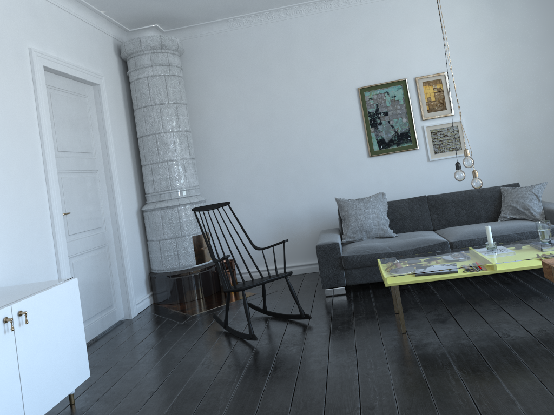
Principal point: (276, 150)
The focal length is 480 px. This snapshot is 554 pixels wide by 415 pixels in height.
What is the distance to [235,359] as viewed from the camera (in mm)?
3178

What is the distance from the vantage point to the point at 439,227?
4.92m

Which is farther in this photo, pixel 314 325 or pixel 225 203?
pixel 225 203

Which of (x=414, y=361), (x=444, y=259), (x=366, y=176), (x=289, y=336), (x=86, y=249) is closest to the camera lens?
(x=414, y=361)

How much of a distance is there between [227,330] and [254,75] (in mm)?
3006

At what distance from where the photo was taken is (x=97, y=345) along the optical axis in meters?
3.97

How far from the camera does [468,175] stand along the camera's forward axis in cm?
532

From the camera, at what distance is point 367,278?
14.1ft

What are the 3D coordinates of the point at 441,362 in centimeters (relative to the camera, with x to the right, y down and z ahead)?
(91, 117, 263)

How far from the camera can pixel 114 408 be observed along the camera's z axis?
8.90 feet

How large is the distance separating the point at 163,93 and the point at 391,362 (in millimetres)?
3631

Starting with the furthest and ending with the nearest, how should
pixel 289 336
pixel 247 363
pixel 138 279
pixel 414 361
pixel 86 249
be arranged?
pixel 138 279, pixel 86 249, pixel 289 336, pixel 247 363, pixel 414 361

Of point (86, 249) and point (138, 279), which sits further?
point (138, 279)

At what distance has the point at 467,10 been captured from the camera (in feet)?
17.6

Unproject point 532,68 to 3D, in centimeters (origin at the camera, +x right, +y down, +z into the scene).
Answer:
(282, -91, 526)

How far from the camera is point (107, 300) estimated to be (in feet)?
14.5

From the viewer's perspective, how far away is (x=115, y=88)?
17.1 feet

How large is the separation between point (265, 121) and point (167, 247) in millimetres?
1815

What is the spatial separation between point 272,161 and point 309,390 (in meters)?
3.30

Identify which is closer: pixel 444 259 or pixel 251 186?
pixel 251 186

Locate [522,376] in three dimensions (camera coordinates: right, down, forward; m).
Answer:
(1.21, 1.11, 2.35)

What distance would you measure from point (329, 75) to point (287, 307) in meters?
2.68

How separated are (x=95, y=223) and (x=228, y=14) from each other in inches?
108
